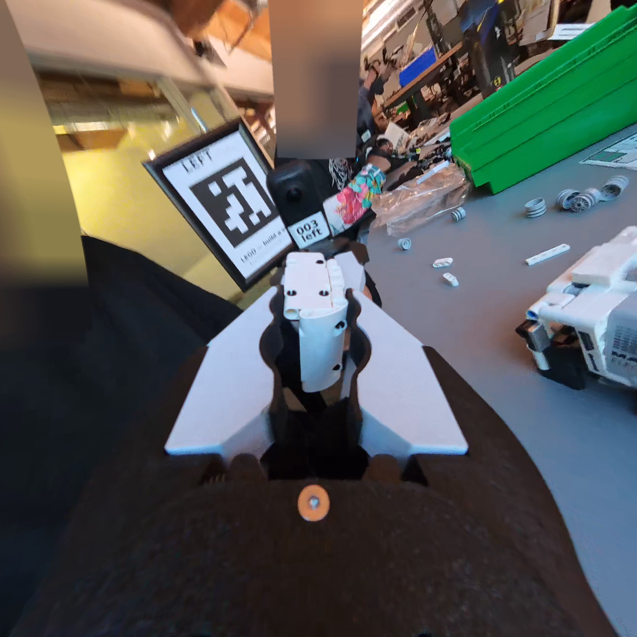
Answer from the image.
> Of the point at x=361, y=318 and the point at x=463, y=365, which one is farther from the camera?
the point at x=463, y=365
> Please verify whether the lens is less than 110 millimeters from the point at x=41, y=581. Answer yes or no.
no
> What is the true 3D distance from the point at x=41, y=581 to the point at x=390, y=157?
1282 millimeters
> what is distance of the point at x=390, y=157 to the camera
1054 millimeters
